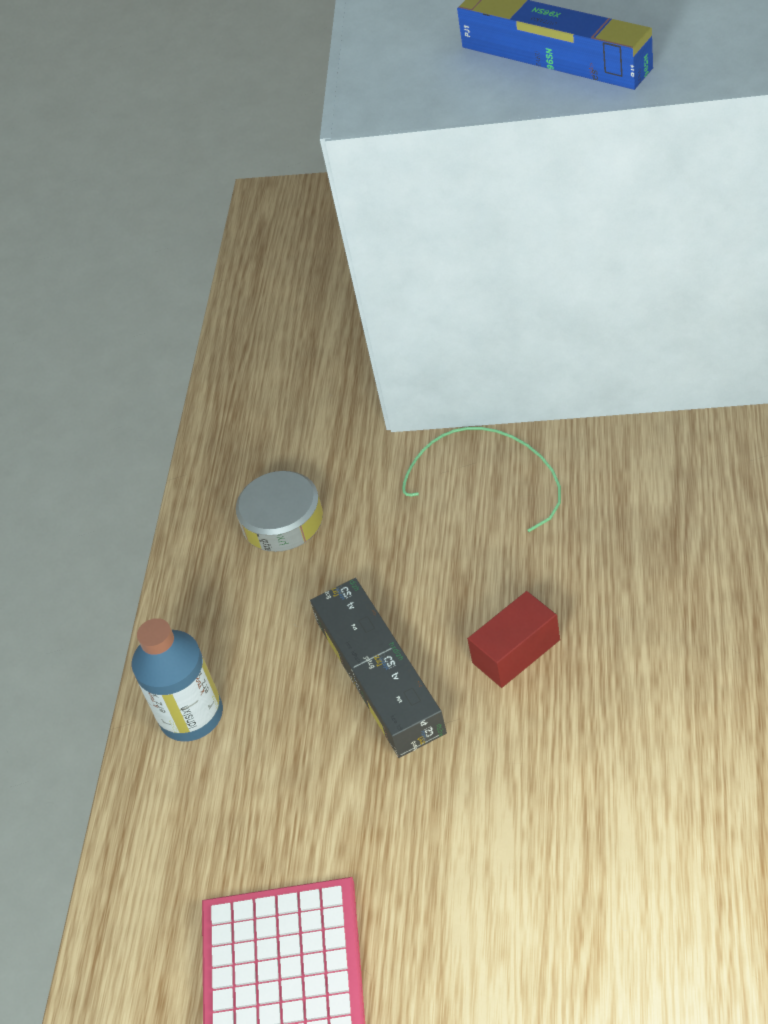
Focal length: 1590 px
- the can located at (279, 511) measured width (feet): 0.3
- distance from camera to the box located at (378, 668) (feet): 4.7
- the bottle located at (176, 681) aperture needed (feet): 0.2
- sensor-to-can located at (279, 511) distance (feet): 5.2
- camera-to-bottle located at (176, 681) distance (feet): 4.6
